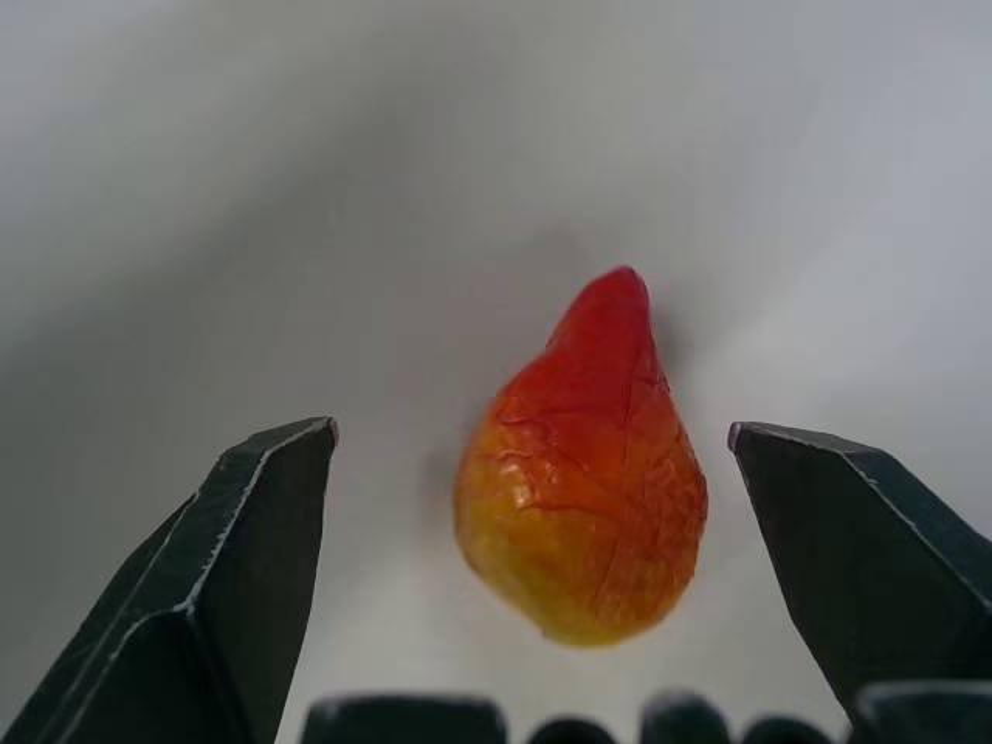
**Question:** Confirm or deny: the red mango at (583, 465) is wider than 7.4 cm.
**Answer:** No.

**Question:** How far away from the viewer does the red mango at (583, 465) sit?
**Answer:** I'd say 9.9 cm.

